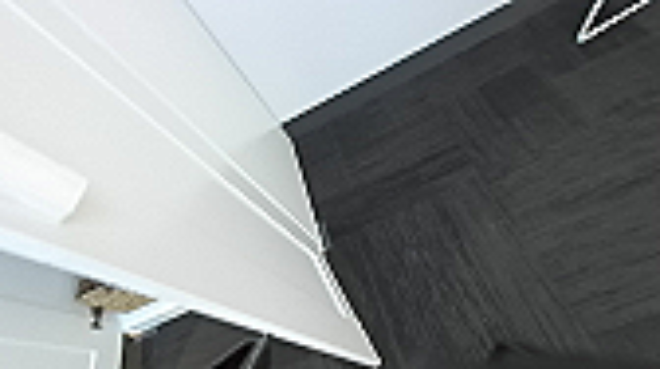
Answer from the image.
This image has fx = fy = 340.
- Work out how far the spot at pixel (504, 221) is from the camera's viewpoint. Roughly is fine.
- It's 901 mm away.
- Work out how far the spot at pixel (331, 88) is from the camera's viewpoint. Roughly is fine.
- It's 1226 mm away.
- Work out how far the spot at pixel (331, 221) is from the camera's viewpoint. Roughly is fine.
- It's 1123 mm away.
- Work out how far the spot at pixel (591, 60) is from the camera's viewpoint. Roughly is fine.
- It's 1015 mm away.
